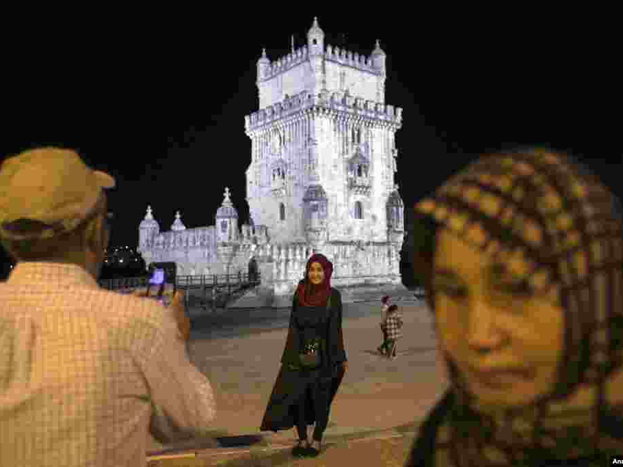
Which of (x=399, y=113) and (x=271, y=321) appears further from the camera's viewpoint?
(x=399, y=113)

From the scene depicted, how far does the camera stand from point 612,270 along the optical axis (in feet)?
3.29

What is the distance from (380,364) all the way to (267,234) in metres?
27.1

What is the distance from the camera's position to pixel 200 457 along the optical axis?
6094 mm

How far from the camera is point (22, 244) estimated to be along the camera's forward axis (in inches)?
72.2

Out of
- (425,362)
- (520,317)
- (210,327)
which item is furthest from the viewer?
(210,327)

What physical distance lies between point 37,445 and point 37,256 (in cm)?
57

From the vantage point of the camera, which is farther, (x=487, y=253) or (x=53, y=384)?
(x=53, y=384)

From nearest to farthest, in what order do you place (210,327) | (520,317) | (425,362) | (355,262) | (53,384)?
(520,317) → (53,384) → (425,362) → (210,327) → (355,262)

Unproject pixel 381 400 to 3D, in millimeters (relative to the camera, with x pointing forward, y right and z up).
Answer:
(8705, 1044, -2471)

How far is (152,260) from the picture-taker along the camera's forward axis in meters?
48.7

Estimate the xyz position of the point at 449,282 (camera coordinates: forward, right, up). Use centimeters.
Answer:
(112, 26, -9)

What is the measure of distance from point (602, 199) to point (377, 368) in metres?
11.1

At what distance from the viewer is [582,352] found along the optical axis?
38.9 inches

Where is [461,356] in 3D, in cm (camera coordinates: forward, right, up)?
(110, 28, -23)

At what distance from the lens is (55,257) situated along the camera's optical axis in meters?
1.88

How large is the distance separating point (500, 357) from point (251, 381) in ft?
33.1

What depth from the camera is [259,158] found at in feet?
131

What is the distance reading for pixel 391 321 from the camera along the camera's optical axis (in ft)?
43.3

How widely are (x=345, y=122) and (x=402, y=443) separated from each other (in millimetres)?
32154

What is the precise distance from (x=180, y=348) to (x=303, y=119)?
3510 cm

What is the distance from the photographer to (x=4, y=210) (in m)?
1.80

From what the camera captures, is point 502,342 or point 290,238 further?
point 290,238
